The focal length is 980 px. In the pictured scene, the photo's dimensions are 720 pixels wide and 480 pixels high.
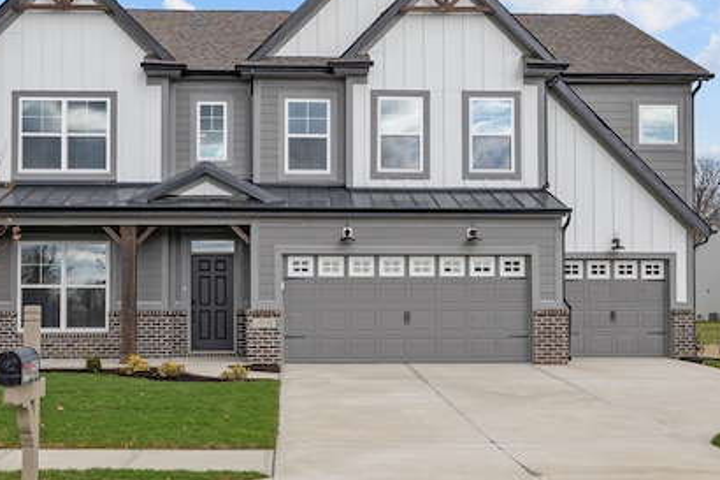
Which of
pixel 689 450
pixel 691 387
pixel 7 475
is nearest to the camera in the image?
pixel 7 475

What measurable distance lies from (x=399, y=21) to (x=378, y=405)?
10043 mm

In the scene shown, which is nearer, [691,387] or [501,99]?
[691,387]

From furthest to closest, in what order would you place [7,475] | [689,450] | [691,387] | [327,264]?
[327,264] → [691,387] → [689,450] → [7,475]

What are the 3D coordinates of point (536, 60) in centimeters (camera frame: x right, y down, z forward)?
(388, -395, 2166)

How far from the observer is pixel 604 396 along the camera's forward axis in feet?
53.2

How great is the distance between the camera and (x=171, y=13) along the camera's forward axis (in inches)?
1003

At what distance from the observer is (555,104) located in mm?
22573

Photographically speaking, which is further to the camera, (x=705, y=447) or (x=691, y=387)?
(x=691, y=387)

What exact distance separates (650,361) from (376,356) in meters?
6.16

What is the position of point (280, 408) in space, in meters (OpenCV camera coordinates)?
(-1.17, 2.46, 14.33)

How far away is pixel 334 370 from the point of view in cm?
1968

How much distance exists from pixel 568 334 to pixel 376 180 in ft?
17.3

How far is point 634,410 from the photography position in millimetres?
14715

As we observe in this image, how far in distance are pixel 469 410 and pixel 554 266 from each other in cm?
735

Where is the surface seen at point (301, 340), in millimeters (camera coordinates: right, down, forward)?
(-1253, 2122, 20841)

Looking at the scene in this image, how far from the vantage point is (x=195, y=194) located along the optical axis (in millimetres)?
20625

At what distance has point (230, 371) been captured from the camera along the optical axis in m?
17.7

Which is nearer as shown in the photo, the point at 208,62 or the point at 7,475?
the point at 7,475

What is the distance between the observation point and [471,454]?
11040 mm

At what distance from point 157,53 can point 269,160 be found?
11.3 feet

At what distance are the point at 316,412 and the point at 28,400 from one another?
19.5 feet

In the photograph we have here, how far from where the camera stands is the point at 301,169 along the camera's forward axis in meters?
21.9
